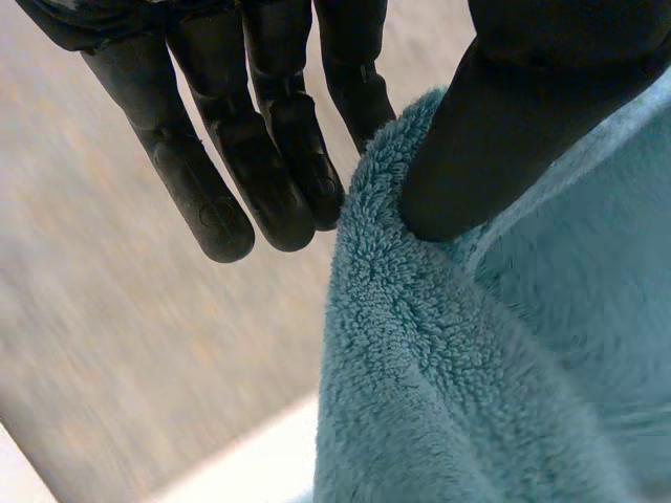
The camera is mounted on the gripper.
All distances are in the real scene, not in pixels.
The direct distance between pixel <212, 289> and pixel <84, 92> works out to 32 cm.
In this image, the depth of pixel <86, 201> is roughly 55 cm.
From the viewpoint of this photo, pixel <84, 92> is 55 cm away.
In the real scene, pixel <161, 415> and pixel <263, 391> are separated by 15 cm, point to point.
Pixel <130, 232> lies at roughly 57 cm from the camera.
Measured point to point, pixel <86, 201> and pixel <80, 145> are 8 cm apart.
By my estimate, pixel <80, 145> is 55 cm from the camera.
